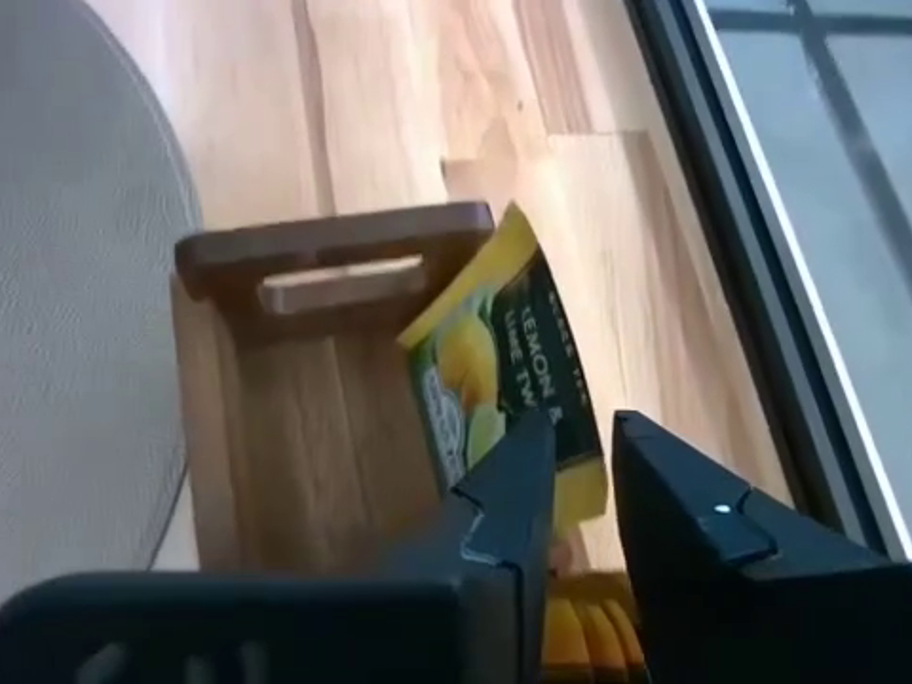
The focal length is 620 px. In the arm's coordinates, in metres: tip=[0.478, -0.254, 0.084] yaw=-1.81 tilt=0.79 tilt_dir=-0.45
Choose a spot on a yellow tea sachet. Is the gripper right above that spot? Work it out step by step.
Yellow tea sachet: pixel (496, 361)
Spot straight below the gripper: (584, 455)
Offset right in the image ≈ -0.015 m
Offset up in the image ≈ 0.023 m
Image right, in the arm's axes = (cos(yaw), sin(yaw)) = (cos(-1.81), sin(-1.81)) = (-0.237, -0.972)
Image up, in the arm's axes = (-sin(yaw), cos(yaw)) = (0.972, -0.237)
Move = offset right × image right + offset up × image up = -0.015 × (-0.237, -0.972) + 0.023 × (0.972, -0.237) = (0.026, 0.009) m
New position = tip + move = (0.478, -0.254) + (0.026, 0.009) = (0.504, -0.245) m
Length of the move = √(0.026² + 0.009²) = 0.028 m
Lined up (within 0.02 m)? 0.028 ≥ 0.02, so no
